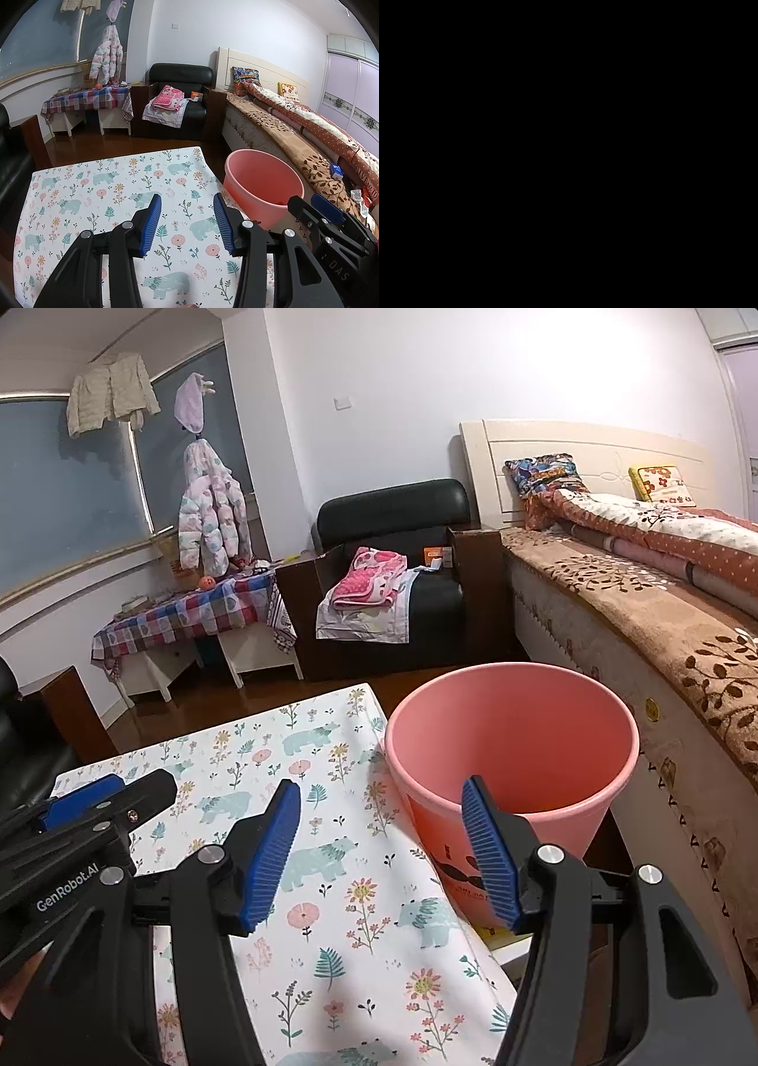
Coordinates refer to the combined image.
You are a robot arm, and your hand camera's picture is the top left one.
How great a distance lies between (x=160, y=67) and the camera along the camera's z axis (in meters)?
1.530

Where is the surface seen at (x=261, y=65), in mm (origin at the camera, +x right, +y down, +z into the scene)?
(1022, -1331, 1526)

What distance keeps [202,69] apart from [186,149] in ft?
5.353

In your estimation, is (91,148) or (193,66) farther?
(193,66)

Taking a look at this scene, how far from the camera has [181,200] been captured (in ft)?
0.924

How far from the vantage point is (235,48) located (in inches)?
58.36

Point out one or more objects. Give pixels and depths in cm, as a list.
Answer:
- pink plastic bucket (293, 182): 32.4 cm
- checked-cloth side table (87, 99): 115.3 cm
- black armchair (180, 78): 156.7 cm
- bear-and-flower tablecloth (106, 190): 27.2 cm

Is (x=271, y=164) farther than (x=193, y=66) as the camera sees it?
No

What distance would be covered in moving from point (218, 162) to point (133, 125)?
2.981 feet

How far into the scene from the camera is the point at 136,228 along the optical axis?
0.074m

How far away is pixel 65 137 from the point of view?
1.371 metres

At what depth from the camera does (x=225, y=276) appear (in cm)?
16.0

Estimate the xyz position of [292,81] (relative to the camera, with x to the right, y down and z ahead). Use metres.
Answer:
(1.653, -1.266, 1.632)

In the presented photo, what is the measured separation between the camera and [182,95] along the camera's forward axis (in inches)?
57.24

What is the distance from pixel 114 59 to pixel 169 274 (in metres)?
1.914

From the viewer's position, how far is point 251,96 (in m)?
1.371

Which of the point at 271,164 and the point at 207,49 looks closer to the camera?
the point at 271,164

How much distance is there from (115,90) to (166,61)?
2.846 feet
